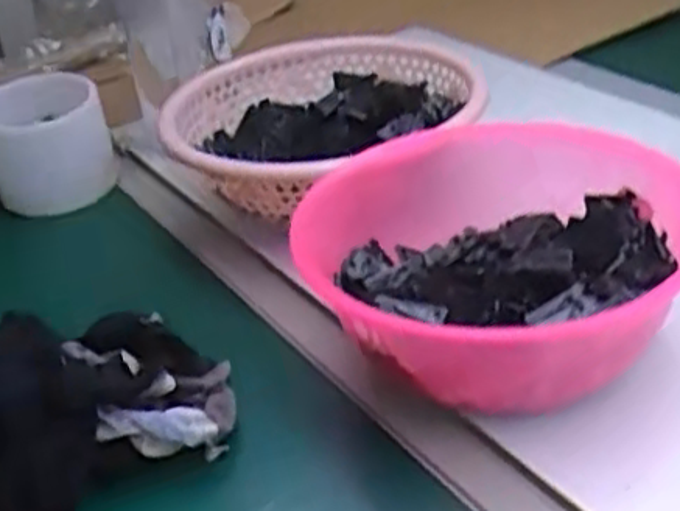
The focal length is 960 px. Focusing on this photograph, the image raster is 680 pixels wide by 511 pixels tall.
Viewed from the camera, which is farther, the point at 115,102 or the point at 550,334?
the point at 115,102

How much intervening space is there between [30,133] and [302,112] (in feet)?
0.602

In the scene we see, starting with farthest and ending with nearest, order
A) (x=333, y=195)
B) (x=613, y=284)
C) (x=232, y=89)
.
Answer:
1. (x=232, y=89)
2. (x=333, y=195)
3. (x=613, y=284)

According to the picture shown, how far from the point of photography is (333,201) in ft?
1.639

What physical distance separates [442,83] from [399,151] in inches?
5.16

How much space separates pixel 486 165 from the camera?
20.66 inches

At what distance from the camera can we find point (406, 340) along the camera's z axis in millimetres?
401

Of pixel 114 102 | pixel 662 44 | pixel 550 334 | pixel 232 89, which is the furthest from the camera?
pixel 114 102

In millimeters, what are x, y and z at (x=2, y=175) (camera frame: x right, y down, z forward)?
(-246, -58, 702)

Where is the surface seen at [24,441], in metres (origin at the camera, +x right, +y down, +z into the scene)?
(-0.141, 0.083, 0.430)

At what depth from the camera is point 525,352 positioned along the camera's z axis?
0.382 meters

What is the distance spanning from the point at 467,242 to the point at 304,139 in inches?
6.65

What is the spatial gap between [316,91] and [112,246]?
0.179 metres

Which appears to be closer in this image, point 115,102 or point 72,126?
point 72,126

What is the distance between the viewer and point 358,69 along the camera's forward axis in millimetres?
655

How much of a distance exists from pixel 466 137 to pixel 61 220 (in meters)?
0.291

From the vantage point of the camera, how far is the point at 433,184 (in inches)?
20.66

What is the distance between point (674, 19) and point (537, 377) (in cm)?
49.4

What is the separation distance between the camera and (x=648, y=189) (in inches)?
18.88

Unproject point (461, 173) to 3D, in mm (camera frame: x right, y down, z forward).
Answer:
(67, -45, 526)

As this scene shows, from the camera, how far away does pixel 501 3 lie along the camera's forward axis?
1139 mm

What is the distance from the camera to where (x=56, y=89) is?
64.9 cm
